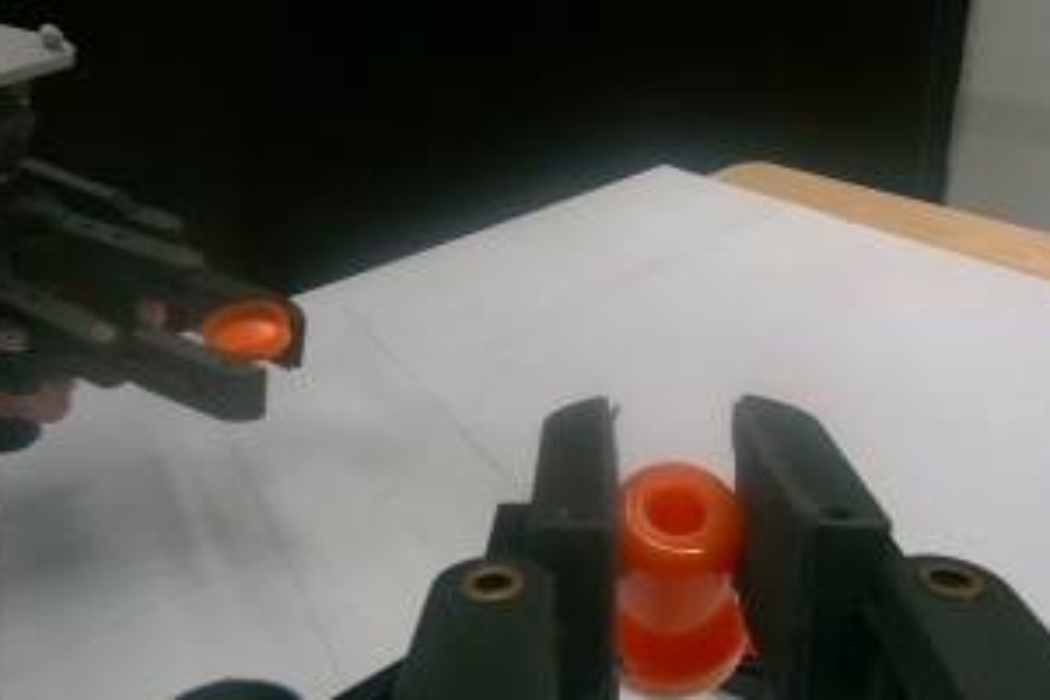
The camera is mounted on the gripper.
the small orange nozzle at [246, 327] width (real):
2.6 cm
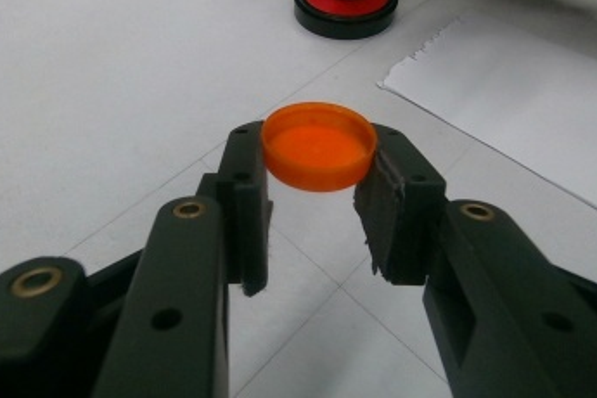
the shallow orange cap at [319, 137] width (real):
3.1 cm
